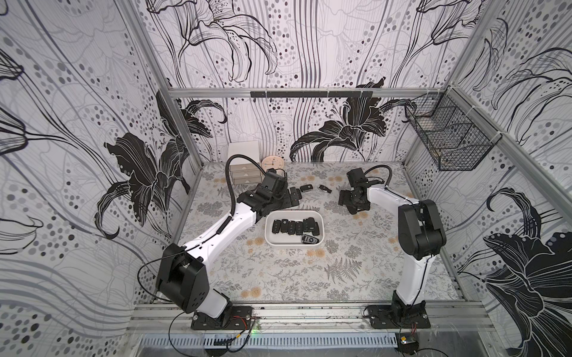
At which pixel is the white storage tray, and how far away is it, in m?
(281, 239), 0.943 m
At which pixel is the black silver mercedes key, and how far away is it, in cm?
(323, 187), 110.7 cm
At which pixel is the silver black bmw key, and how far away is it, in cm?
(306, 239), 92.7 cm
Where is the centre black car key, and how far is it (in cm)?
(299, 226), 96.0 cm
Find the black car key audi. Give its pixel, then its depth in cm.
(309, 223), 96.7 cm
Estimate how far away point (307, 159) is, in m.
1.26
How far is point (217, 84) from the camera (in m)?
0.92
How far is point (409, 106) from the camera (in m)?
1.01
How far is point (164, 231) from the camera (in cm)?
94.5
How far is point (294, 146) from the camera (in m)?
1.20
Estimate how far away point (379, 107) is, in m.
1.02
